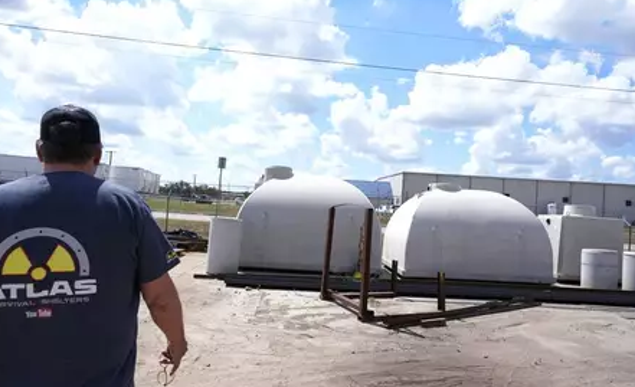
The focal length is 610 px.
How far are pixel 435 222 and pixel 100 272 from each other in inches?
574

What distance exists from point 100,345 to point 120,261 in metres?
0.29

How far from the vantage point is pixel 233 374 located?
22.1ft

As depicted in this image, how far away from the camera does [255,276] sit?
14032mm

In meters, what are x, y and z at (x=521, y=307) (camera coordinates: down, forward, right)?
(2.43, 13.04, 4.36)

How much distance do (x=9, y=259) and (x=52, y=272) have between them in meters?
0.14

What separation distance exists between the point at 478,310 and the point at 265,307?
4129mm

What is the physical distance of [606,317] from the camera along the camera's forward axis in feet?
40.6

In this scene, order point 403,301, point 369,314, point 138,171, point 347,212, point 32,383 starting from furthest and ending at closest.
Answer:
point 138,171 > point 347,212 > point 403,301 > point 369,314 > point 32,383

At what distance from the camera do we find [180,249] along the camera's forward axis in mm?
19994

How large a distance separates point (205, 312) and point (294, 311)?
5.37 ft

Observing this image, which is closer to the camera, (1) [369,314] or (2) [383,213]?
(1) [369,314]

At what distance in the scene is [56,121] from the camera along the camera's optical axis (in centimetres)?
223

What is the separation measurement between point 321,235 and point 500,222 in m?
4.73

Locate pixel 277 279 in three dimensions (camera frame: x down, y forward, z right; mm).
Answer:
(1984, 13952, -925)

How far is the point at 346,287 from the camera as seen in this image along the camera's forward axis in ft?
45.6

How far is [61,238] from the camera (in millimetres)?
2018

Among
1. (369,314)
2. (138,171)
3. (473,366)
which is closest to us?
(473,366)

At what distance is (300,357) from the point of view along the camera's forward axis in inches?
304

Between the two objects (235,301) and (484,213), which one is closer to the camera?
(235,301)

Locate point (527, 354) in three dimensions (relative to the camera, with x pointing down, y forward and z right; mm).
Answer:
(2285, 8645, 2974)

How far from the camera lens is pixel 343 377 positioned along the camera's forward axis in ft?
22.5
